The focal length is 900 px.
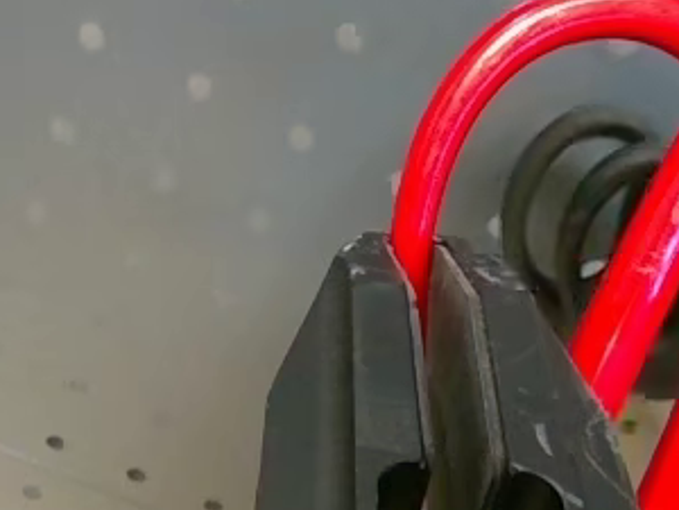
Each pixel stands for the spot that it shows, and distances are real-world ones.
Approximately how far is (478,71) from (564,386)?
0.041 meters

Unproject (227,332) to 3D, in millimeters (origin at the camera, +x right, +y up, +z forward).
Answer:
(-27, -18, 216)

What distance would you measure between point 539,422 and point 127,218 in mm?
141

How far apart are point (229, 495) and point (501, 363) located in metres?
0.177

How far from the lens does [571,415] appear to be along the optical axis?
80mm

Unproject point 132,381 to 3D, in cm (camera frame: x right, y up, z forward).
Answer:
(-5.3, -3.2, 22.9)

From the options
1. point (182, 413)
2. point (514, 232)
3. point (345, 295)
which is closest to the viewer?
point (345, 295)

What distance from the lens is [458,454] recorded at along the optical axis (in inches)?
3.32

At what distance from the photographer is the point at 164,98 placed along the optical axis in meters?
0.184

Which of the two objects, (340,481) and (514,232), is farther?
(514,232)

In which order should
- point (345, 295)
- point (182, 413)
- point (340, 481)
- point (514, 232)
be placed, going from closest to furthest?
1. point (340, 481)
2. point (345, 295)
3. point (514, 232)
4. point (182, 413)

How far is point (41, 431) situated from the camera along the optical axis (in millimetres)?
243

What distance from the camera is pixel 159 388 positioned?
22.9cm

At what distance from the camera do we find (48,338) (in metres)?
0.224

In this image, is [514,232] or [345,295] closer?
[345,295]

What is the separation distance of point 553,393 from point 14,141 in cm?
14.8

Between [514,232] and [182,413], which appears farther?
[182,413]

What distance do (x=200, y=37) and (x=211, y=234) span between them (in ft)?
0.151

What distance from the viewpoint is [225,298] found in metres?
0.211

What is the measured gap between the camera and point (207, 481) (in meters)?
0.246

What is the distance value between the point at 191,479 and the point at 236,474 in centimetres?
1.3

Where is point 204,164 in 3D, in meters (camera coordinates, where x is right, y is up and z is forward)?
(-0.029, 0.019, 0.191)

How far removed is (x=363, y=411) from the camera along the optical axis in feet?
0.263
